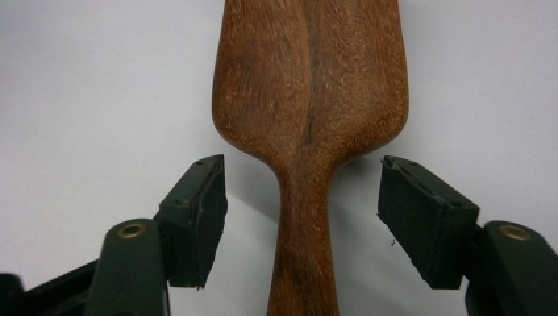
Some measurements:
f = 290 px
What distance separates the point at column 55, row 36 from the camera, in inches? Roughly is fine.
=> About 9 inches
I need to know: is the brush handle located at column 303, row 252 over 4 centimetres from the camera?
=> Yes
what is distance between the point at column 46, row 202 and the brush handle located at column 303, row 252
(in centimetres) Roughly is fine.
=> About 14 centimetres
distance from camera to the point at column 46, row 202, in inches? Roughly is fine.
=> About 6 inches
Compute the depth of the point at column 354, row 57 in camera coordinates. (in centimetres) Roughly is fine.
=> About 9 centimetres
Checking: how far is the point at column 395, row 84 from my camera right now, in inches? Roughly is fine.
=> About 4 inches
